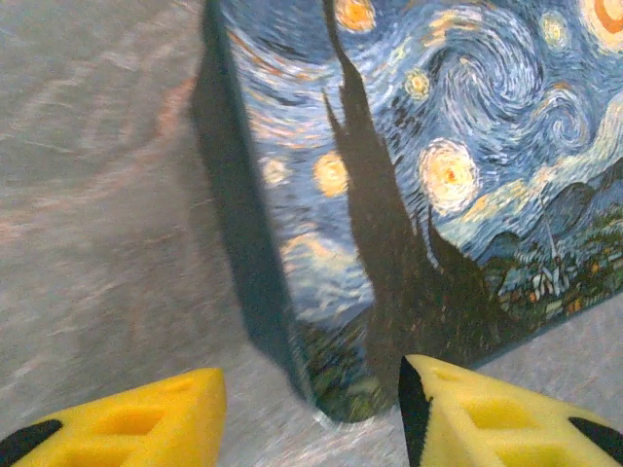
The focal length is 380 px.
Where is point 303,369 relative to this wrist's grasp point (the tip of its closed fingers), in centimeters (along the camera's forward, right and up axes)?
(0.3, -0.2, 0.1)

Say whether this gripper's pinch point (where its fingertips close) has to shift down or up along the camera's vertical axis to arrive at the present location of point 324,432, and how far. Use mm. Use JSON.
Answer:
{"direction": "down", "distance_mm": 58}

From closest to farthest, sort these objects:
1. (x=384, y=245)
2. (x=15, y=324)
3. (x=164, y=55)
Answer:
(x=384, y=245) → (x=15, y=324) → (x=164, y=55)

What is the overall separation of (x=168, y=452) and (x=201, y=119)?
0.134 meters

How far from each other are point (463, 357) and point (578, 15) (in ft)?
0.447

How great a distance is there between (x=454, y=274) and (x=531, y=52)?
86mm

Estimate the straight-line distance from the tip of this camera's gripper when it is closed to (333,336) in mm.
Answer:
12

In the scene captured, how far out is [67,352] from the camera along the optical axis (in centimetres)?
14.0

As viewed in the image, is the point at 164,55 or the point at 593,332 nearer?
the point at 164,55

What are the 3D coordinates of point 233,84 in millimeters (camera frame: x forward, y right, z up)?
(94, -18, 37)

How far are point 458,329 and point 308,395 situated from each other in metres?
0.051

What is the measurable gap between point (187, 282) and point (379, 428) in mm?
119

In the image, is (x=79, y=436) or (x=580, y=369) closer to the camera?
(x=79, y=436)

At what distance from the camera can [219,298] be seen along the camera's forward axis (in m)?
0.162

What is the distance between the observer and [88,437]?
0.203ft

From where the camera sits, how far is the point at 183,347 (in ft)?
0.511

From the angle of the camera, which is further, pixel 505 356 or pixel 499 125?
pixel 505 356

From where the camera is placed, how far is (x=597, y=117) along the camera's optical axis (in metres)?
0.147

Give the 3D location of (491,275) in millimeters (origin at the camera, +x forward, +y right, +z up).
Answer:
(122, 59, -13)

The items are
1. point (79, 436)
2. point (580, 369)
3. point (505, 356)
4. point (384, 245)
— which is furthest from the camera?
point (580, 369)

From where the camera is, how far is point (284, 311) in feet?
0.323

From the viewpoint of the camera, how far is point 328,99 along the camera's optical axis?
102 millimetres

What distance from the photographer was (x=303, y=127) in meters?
0.099

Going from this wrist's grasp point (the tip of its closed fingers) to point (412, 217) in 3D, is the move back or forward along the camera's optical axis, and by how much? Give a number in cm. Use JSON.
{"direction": "forward", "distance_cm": 1.7}

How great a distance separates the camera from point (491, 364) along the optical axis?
0.219m

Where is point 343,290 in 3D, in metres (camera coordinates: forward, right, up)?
(0.101, 0.010, -0.015)

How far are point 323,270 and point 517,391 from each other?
0.049 meters
